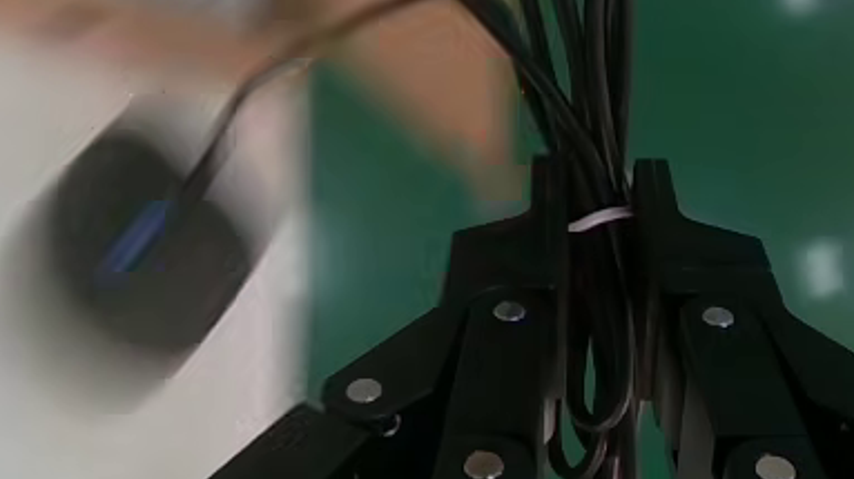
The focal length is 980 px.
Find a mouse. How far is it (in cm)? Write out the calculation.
Pixel: (148, 248)
Edge pixels: (61, 177), (220, 320)
Size in pixels = √((220 - 61)² + (320 - 177)²) = 214 px
True size ≈ 8.1 cm
Depth = focal length · true size / size in pixels = 980 · 8.1 / 214 = 37.1 cm
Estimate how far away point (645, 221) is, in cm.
13.5
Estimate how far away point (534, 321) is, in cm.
11.2
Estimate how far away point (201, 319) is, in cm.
38.3
